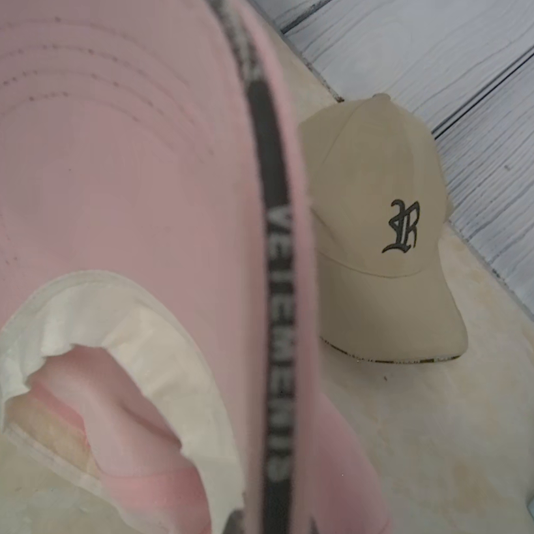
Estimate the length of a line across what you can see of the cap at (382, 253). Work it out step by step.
True size ≈ 19.6 cm
Endpoints: (363, 100), (397, 362)
Size in the image = √((397 − 363)² + (362 − 100)²) = 264 px
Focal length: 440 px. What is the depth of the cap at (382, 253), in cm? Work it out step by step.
Depth = focal length × true size ÷ size in the image = 440 × 19.6 ÷ 264 = 32.7 cm
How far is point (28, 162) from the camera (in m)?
0.11
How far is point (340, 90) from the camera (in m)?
0.53
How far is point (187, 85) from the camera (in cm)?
7.1
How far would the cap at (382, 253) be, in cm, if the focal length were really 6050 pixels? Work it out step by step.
Depth = focal length × true size ÷ size in the image = 6050 × 19.6 ÷ 264 = 449.2 cm
